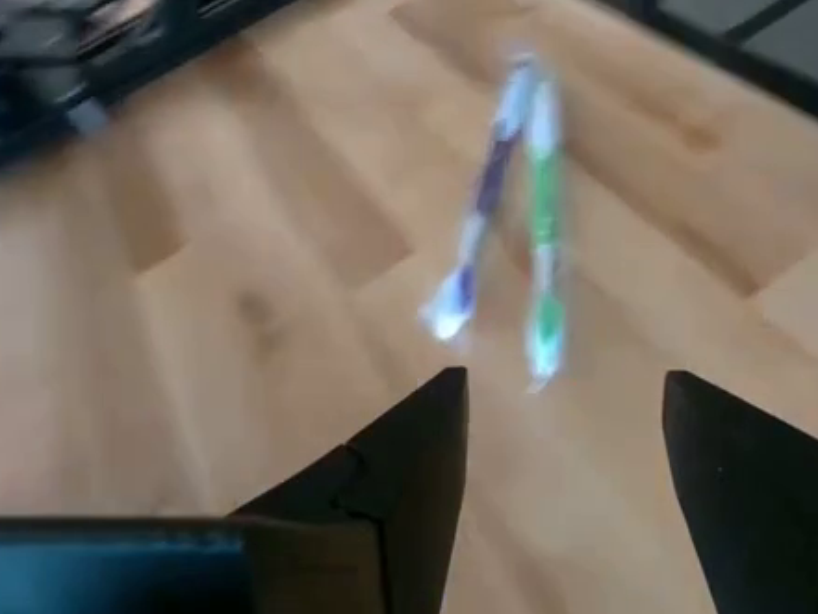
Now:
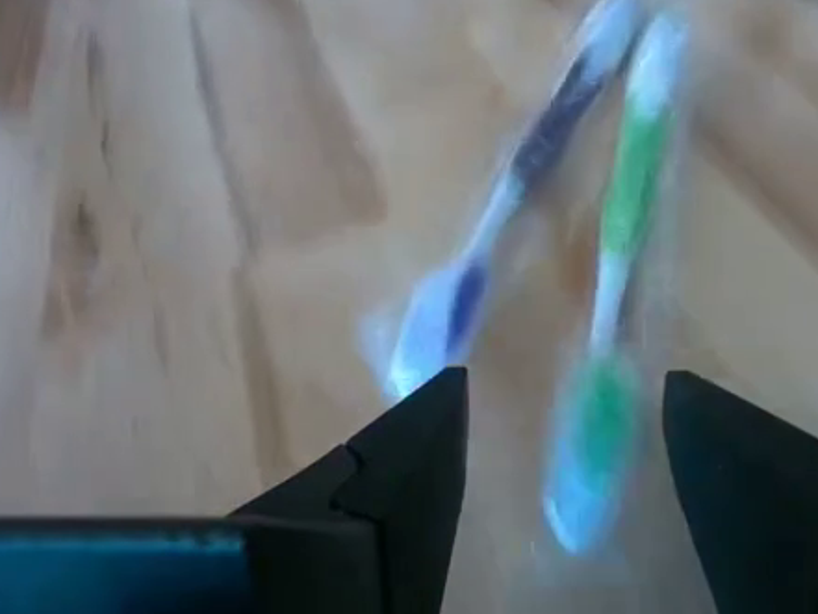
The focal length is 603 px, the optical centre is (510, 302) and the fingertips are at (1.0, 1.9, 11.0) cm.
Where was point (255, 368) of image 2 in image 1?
[374, 351]
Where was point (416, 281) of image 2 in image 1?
[439, 283]
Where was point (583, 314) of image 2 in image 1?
[531, 282]
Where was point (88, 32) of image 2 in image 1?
[198, 179]
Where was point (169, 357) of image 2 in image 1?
[331, 358]
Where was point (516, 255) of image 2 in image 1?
[486, 256]
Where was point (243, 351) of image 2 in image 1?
[365, 345]
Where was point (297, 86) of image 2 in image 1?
[334, 179]
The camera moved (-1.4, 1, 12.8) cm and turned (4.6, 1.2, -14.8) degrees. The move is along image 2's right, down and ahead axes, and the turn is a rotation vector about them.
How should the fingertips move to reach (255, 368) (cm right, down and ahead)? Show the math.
Same point in image 1: (374, 351)
Lens distortion: small
Without the rotation = (374, 351) rotated by (-4.6, -1.2, 14.8) degrees = (345, 361)
Parallax in x = 345 − 255 = 90 px
Pixels from centre = 345 − 510 = -165 px
Depth = (focal length × move right − pixels from centre × move ahead) / parallax = (603 × (-1.4) − (-165) × 12.8) / 90 = (-844.2 − (-2112)) / 90 = 1267.8 / 90 = 14.1 cm
Right of the camera = (x − centre x) × depth / focal length = (255 − 510) × 14.1 / 603 = -6.0 cm
Down from the camera = (y − centre y) × depth / focal length = (368 − 302) × 14.1 / 603 = 1.5 cm
Offset = (right, down, depth) − fingertips = (-6.0, 1.5, 14.1) − (1.0, 1.9, 11.0) = (-7.0, -0.4, 3.1) cm
Would closing now pinch that exact spot? no
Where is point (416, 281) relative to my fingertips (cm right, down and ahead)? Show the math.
Same point in image 1: (439, 283)
Lens distortion: small
Without the rotation = (439, 283) rotated by (-4.6, -1.2, 14.8) degrees = (427, 312)
Parallax in y = 312 − 281 = 31 px
Pixels from centre = 312 − 302 = 10 px
Depth = (focal length × move down − pixels from centre × move ahead) / parallax = (603 × 1 − 10 × 12.8) / 31 = (603 − 128) / 31 = 475 / 31 = 15.3 cm
Right of the camera = (x − centre x) × depth / focal length = (416 − 510) × 15.3 / 603 = -2.4 cm
Down from the camera = (y − centre y) × depth / focal length = (281 − 302) × 15.3 / 603 = -0.5 cm
Offset = (right, down, depth) − fingertips = (-2.4, -0.5, 15.3) − (1.0, 1.9, 11.0) = (-3.4, -2.4, 4.3) cm
Would closing now pinch that exact spot? no
